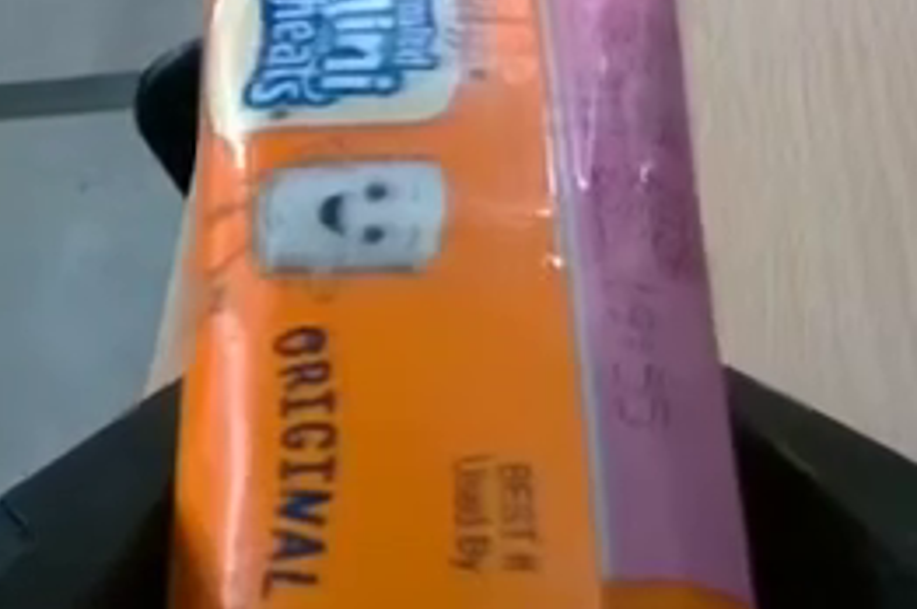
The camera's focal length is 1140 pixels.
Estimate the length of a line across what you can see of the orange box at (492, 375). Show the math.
Actual span ≈ 3.7 cm
Edge pixels: (185, 388), (717, 367)
Span in pixels = sqrt((717 - 185)^2 + (388 - 367)^2) = 532 px
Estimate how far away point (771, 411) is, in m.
0.093
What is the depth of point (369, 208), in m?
0.082
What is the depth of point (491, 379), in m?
0.076
